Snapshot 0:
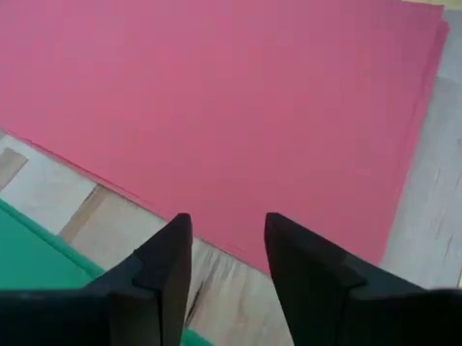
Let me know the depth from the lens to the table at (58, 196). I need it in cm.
approx. 16.6 cm

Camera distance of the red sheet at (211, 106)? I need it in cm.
approx. 20.1 cm

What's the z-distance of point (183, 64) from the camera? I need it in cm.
approx. 21.2 cm

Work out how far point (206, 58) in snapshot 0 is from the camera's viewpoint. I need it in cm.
approx. 21.7 cm

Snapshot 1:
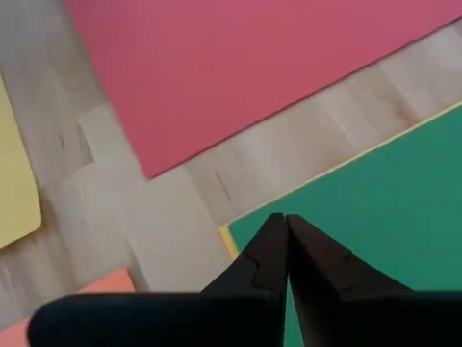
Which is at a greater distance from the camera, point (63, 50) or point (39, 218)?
point (63, 50)

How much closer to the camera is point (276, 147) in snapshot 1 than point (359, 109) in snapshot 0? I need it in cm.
3.6 cm

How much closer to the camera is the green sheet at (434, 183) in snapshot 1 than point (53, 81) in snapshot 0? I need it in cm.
3.8 cm

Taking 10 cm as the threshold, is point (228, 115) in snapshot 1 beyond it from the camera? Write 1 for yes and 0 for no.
1

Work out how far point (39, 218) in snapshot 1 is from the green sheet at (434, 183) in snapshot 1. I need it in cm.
approx. 21.4 cm

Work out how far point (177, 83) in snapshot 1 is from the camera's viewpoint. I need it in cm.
approx. 19.2 cm

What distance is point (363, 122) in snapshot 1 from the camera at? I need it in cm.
approx. 17.3 cm

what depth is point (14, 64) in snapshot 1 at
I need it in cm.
approx. 20.9 cm

